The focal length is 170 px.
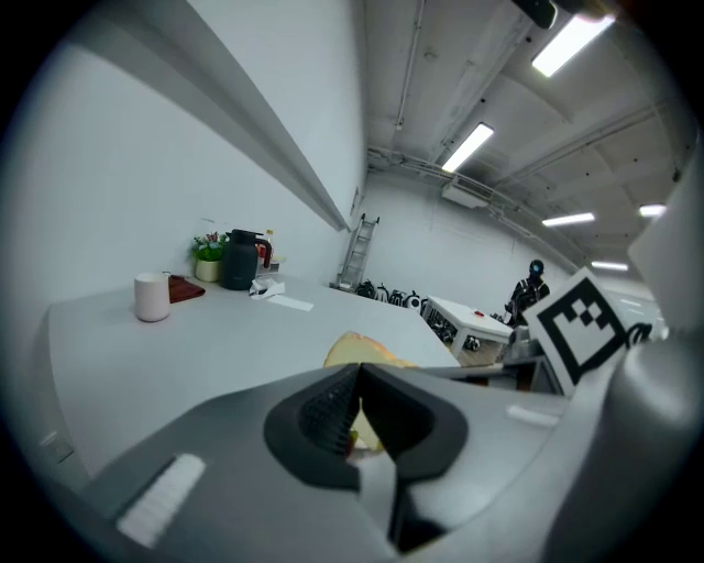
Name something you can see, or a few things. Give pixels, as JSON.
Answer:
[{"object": "bread", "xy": [370, 350]}]

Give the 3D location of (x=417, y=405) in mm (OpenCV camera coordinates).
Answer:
(27, 52, 58)

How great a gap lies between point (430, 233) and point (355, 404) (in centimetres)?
348.4

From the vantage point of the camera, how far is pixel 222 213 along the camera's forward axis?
0.560 metres

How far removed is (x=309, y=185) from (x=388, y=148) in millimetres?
2001

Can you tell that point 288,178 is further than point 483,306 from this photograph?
No

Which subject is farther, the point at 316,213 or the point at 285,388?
the point at 316,213

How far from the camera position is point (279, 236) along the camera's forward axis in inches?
41.56

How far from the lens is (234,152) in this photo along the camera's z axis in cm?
48.7

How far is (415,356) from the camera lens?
415mm

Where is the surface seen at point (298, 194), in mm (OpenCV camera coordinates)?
(-398, -647, 1098)

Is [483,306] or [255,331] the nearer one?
[255,331]

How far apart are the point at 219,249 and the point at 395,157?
3003 millimetres

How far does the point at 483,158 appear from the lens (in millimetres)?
1814

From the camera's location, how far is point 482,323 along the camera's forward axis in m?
0.910

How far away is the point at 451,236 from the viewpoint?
301.7cm

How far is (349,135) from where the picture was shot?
132.2 cm

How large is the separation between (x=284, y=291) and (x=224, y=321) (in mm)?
332
